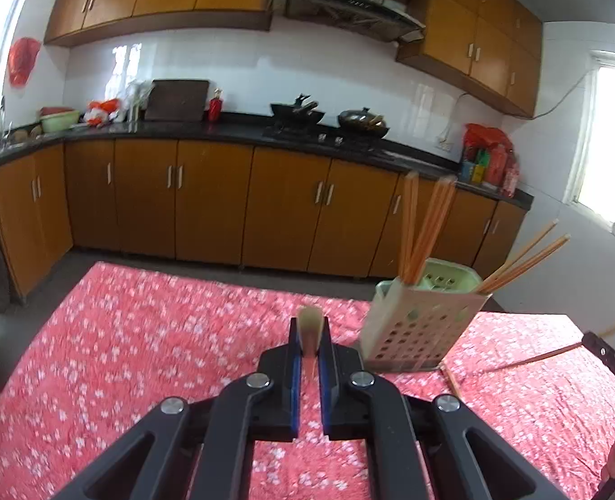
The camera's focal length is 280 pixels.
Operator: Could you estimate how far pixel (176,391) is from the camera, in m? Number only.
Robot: 0.25
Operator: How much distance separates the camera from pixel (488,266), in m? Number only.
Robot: 1.77
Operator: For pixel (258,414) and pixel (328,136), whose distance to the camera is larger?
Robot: pixel (328,136)
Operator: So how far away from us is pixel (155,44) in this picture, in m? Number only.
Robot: 1.29
